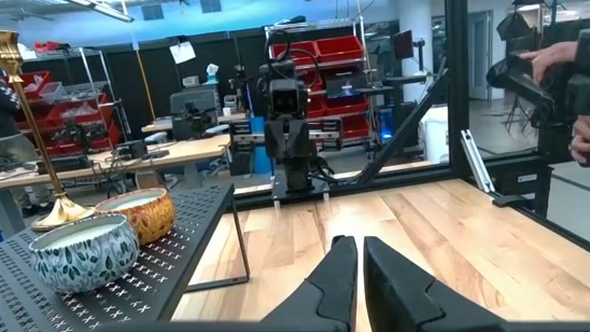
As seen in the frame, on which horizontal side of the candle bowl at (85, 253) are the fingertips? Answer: Right
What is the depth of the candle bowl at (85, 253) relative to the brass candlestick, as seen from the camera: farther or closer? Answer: Closer
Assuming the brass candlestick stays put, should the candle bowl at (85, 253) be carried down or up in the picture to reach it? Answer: Up
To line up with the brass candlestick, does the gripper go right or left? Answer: Left
